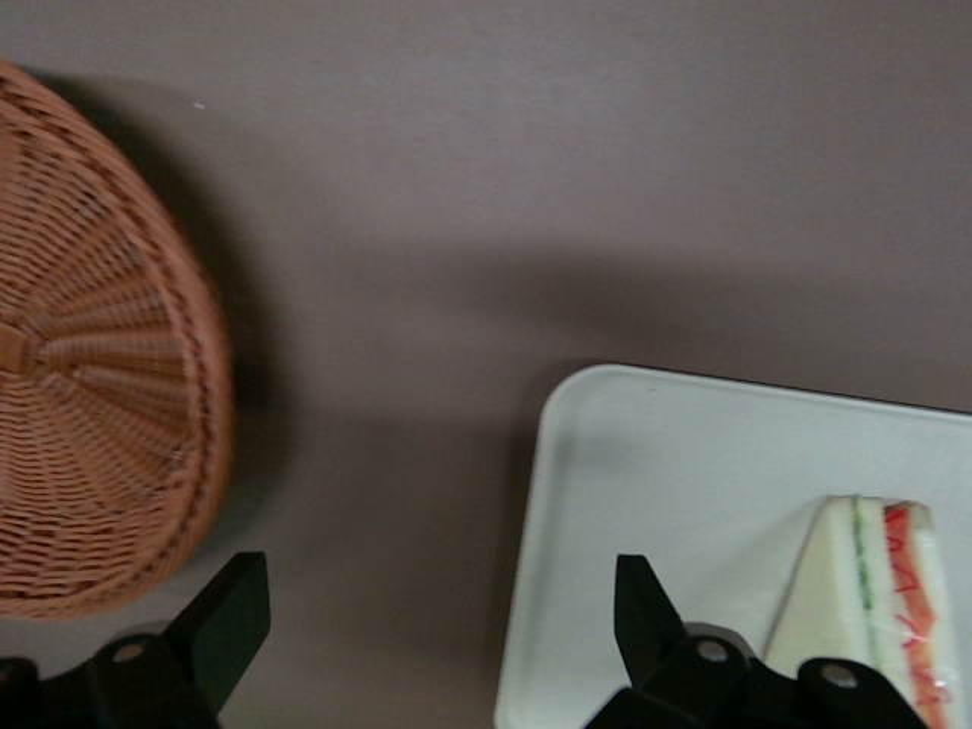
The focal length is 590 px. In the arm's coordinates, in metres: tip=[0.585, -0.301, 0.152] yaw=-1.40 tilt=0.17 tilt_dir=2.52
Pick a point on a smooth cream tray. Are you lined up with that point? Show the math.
Smooth cream tray: at (638, 456)
Going straight down, the gripper lands at: (500, 391)
Offset right in the image ≈ 0.073 m
Offset up in the image ≈ -0.034 m
Image right, in the arm's axes = (cos(yaw), sin(yaw)) = (cos(-1.40), sin(-1.40)) = (0.170, -0.985)
Image up, in the arm's axes = (-sin(yaw), cos(yaw)) = (0.985, 0.170)
Move = offset right · image right + offset up · image up = 0.073 · (0.170, -0.985) + (-0.034) · (0.985, 0.170) = (-0.021, -0.078) m
Target = tip + move = (0.585, -0.301) + (-0.021, -0.078) = (0.564, -0.379) m
Distance to move = √((-0.021)² + (-0.078)²) = 0.081 m
Lined up (within 0.02 m)? 0.081 ≥ 0.02, so no
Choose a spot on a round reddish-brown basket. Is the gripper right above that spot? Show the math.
Round reddish-brown basket: at (107, 380)
Going straight down, the gripper lands at: (500, 391)
Offset right in the image ≈ -0.210 m
Offset up in the image ≈ 0.005 m
Image right, in the arm's axes = (cos(yaw), sin(yaw)) = (cos(-1.40), sin(-1.40)) = (0.170, -0.985)
Image up, in the arm's axes = (-sin(yaw), cos(yaw)) = (0.985, 0.170)
Move = offset right · image right + offset up · image up = -0.210 · (0.170, -0.985) + 0.005 · (0.985, 0.170) = (-0.031, 0.208) m
Target = tip + move = (0.585, -0.301) + (-0.031, 0.208) = (0.554, -0.093) m
Distance to move = √((-0.031)² + 0.208²) = 0.210 m
Lined up (within 0.02 m)? 0.210 ≥ 0.02, so no
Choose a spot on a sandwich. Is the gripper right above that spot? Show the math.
Sandwich: at (881, 600)
Going straight down, the gripper lands at: (500, 391)
Offset right in the image ≈ 0.186 m
Offset up in the image ≈ -0.089 m
Image right, in the arm's axes = (cos(yaw), sin(yaw)) = (cos(-1.40), sin(-1.40)) = (0.170, -0.985)
Image up, in the arm's axes = (-sin(yaw), cos(yaw)) = (0.985, 0.170)
Move = offset right · image right + offset up · image up = 0.186 · (0.170, -0.985) + (-0.089) · (0.985, 0.170) = (-0.056, -0.198) m
Target = tip + move = (0.585, -0.301) + (-0.056, -0.198) = (0.529, -0.499) m
Distance to move = √((-0.056)² + (-0.198)²) = 0.206 m
Lined up (within 0.02 m)? 0.206 ≥ 0.02, so no
